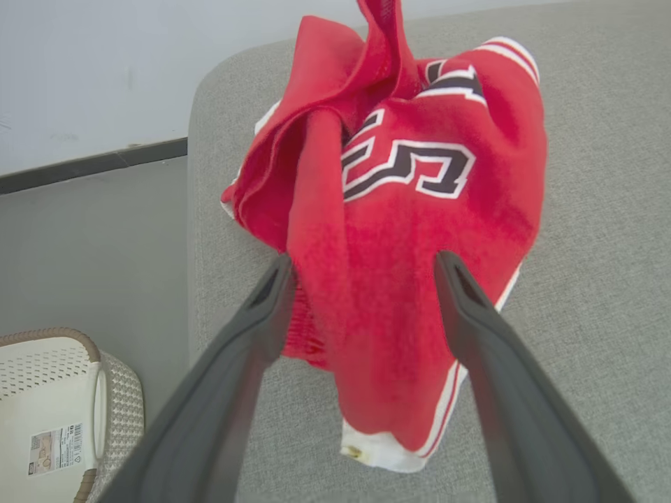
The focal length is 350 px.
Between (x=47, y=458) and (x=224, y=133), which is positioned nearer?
(x=224, y=133)

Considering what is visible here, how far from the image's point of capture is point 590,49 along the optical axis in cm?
30.5

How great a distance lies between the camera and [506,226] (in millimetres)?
142

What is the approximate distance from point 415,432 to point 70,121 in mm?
837

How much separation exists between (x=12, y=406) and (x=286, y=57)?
66.5cm

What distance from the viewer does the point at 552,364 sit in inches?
7.66

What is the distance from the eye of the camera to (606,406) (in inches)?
7.28

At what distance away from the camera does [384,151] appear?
0.468 feet

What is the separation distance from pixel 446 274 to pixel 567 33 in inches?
14.46

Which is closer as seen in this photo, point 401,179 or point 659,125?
point 401,179

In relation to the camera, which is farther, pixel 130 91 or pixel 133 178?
pixel 133 178

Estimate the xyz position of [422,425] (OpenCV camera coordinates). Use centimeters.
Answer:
(3.2, 6.4, 12.7)

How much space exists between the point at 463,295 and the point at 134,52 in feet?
2.376

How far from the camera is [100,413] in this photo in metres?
0.412

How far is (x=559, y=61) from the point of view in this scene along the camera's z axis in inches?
11.81

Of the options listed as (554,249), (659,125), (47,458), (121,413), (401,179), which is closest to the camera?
(401,179)

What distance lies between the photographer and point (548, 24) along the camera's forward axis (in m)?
0.331

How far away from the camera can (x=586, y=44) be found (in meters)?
0.309

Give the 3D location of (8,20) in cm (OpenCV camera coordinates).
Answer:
(-49.6, -35.0, 50.4)

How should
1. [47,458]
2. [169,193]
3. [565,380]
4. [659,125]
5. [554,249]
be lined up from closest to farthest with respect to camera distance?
[565,380] → [554,249] → [659,125] → [47,458] → [169,193]

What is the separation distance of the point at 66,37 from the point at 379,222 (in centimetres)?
69.6

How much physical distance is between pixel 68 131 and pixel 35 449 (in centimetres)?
57.3

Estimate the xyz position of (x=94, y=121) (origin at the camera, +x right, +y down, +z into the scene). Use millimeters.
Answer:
(-478, -258, 685)
